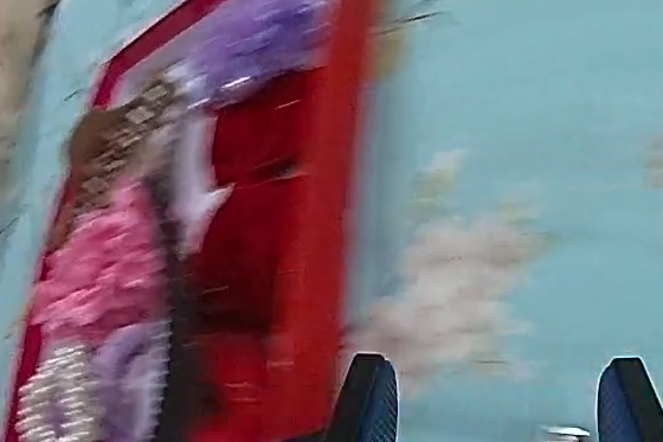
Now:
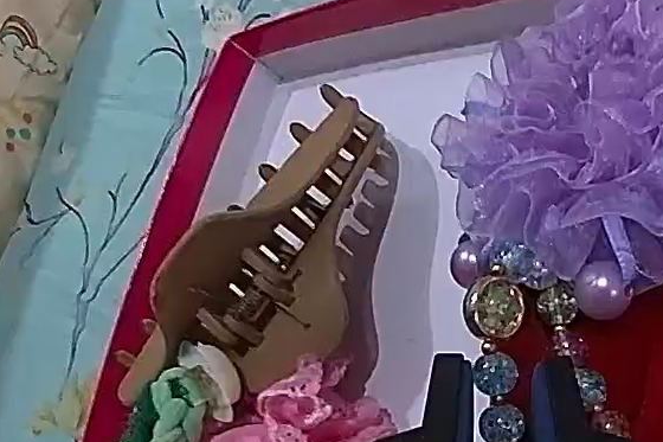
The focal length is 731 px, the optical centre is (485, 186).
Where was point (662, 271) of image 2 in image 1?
[270, 70]
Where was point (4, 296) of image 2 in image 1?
out of view
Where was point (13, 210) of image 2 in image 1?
out of view
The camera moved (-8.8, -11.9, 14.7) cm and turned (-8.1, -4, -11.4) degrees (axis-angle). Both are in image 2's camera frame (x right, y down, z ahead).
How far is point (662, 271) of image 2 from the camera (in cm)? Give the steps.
Same point in image 1: (270, 70)
Lens distortion: too large to triangulate
Estimated depth ≈ 13.7 cm
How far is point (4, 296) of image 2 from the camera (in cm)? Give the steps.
Same point in image 1: out of view, so can't triangulate
Estimated depth ≈ 32.2 cm
